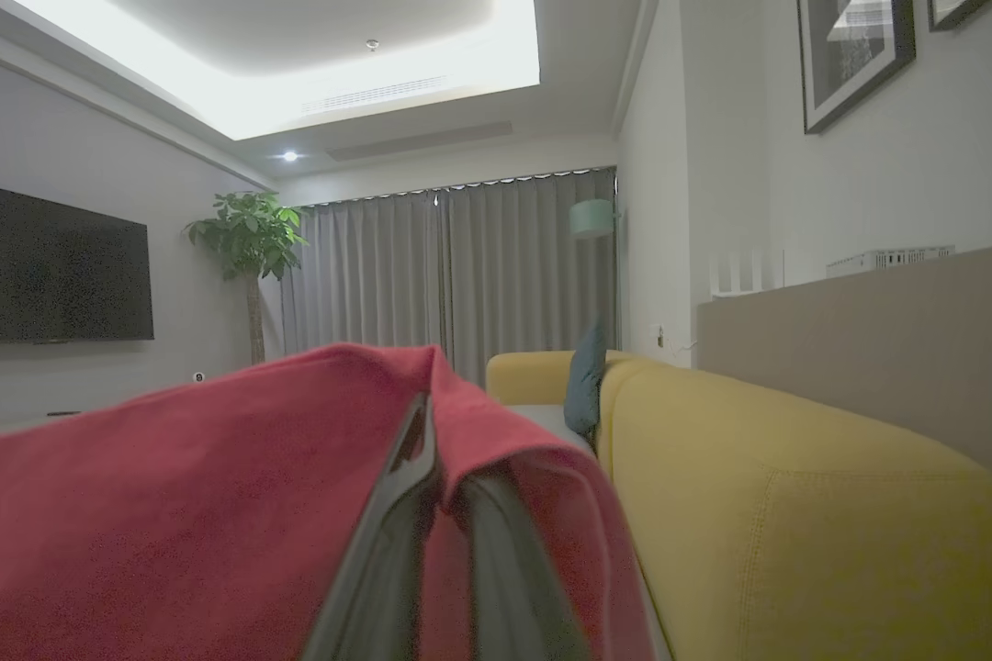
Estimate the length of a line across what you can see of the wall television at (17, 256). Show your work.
True span ≈ 72.0 cm
Edge pixels: (16, 193), (20, 342)
Span in the image = √((20 − 16)² + (342 − 193)²) = 149 px
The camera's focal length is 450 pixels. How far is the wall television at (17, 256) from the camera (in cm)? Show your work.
Depth = focal length × true span / span in the image = 450 × 72.0 / 149 = 217.4 cm
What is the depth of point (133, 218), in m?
2.80
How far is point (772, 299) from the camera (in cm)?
107.1
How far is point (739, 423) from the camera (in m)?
0.65
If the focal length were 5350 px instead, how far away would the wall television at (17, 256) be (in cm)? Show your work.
Depth = focal length × true span / span in the image = 5350 × 72.0 / 149 = 2585.2 cm
